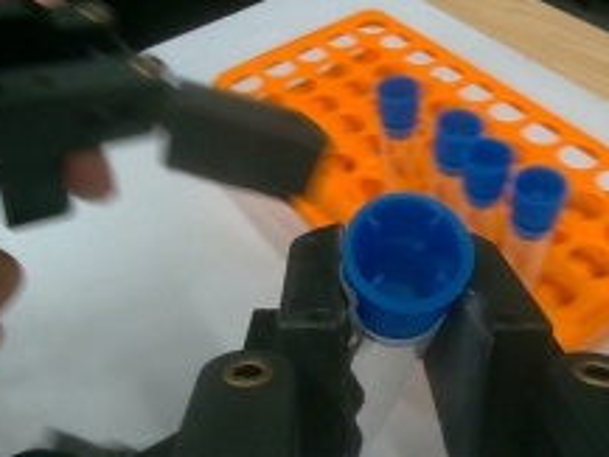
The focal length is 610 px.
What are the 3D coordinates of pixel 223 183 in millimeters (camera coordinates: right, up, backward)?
(-21, 12, -163)

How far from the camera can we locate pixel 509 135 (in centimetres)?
29.4

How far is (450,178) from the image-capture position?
208mm

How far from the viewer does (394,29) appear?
1.215ft

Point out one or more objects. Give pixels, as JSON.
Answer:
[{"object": "blue cap", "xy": [408, 259]}]

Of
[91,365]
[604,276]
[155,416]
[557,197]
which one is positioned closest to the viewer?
[557,197]

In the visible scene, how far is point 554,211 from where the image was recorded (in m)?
0.176

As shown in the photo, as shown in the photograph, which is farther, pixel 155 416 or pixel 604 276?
pixel 155 416

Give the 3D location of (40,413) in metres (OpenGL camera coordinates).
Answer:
(-0.118, -0.083, -0.274)

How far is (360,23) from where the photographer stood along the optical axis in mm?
380

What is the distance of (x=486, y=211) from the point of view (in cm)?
19.8

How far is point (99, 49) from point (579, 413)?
14.4cm

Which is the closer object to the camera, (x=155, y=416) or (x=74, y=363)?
(x=155, y=416)

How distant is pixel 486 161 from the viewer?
18.7cm

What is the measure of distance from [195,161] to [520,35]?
0.399 meters

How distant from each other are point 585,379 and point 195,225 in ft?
0.961

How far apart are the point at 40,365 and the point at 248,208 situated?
0.438 feet

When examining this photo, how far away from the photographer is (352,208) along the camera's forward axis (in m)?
0.273
